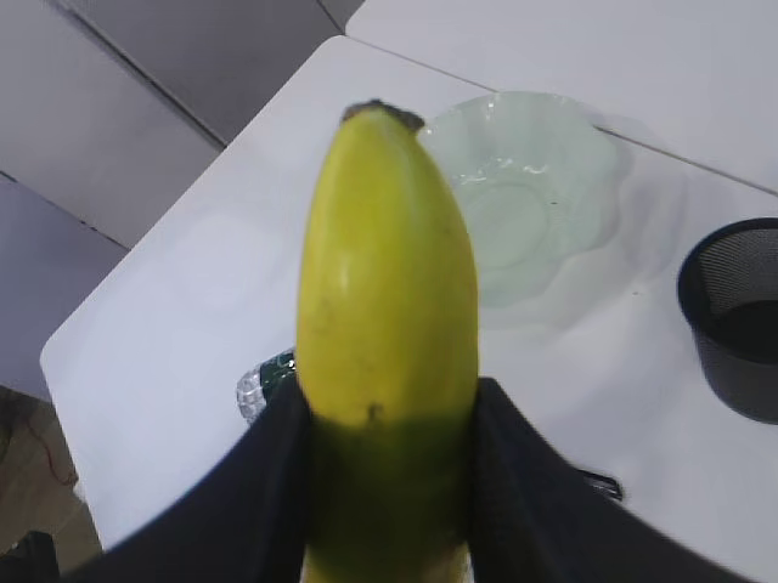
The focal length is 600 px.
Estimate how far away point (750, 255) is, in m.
0.347
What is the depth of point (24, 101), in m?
1.074
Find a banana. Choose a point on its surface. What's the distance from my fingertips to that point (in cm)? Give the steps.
Where the fingertips would meet: at (385, 393), depth ≈ 12.1 cm
Banana: at (387, 309), depth ≈ 8.9 cm
Ahead = object depth - fingertip depth = 8.9 - 12.1 = -3.2 cm
Right of the fingertips ≈ 0.1 cm
Down from the fingertips ≈ -1.9 cm
Total distance = sqrt(ahead^2 + right^2 + down^2) = sqrt((-3.2)^2 + 0.1^2 + (-1.9)^2) = 3.7 cm
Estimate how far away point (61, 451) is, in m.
1.708
